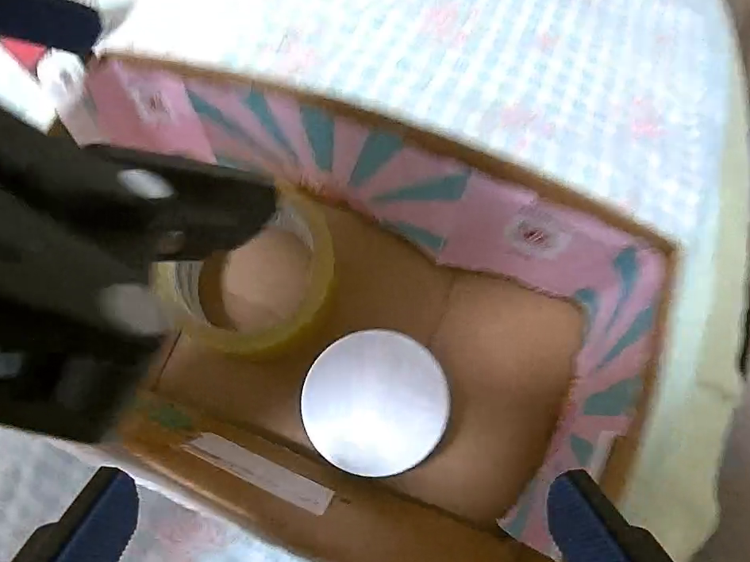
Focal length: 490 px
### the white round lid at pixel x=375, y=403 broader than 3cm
yes

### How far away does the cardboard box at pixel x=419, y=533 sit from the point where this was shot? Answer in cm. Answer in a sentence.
Relative to the camera, the cardboard box at pixel x=419, y=533 sits at a depth of 18.6cm.

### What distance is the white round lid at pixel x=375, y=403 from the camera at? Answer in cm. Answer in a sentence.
The range from the camera to the white round lid at pixel x=375, y=403 is 20.8cm.

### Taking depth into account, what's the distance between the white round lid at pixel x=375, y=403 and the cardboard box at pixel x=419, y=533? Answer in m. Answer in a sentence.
Taking depth into account, the white round lid at pixel x=375, y=403 and the cardboard box at pixel x=419, y=533 are 0.058m apart.

